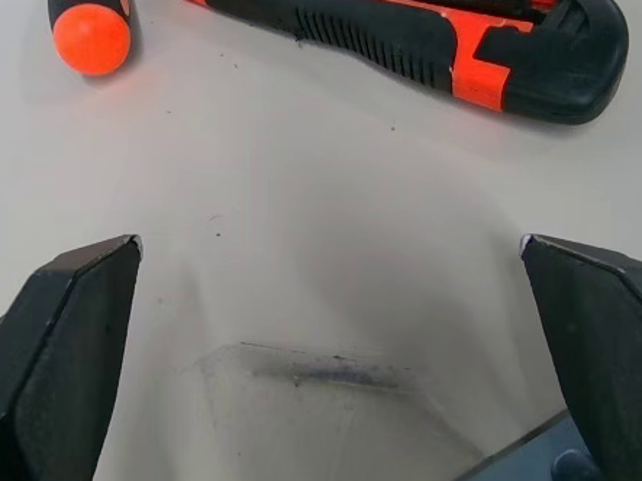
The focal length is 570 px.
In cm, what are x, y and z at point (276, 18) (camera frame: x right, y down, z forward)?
(-1.2, -6.1, 15.4)

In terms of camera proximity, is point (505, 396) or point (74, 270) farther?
point (505, 396)

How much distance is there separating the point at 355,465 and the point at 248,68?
0.343ft

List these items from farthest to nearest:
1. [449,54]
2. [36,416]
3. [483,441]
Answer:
[449,54] → [483,441] → [36,416]

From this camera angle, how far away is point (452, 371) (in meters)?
0.105

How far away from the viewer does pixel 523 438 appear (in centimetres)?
9.8

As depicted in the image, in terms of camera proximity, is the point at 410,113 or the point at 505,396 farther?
the point at 410,113

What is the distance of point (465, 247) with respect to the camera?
0.115 meters

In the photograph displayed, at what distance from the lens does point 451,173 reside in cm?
12.5

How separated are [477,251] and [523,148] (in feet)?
0.089

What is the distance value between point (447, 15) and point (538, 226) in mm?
53

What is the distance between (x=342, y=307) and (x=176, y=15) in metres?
0.112

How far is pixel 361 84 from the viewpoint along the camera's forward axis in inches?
5.63

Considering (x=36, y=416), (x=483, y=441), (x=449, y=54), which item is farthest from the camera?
(x=449, y=54)

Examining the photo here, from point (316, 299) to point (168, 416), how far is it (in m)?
0.037

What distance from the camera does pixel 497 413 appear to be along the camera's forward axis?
101 millimetres

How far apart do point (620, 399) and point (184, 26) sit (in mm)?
149

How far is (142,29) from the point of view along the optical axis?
17.1 cm

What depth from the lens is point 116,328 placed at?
88 millimetres

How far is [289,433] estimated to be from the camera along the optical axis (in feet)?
0.344

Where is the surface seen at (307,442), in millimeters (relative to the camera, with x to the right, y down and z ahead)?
(-2, 36, 104)

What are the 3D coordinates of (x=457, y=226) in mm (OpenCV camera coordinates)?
(27, -3, 118)

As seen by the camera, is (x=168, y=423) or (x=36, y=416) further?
(x=168, y=423)
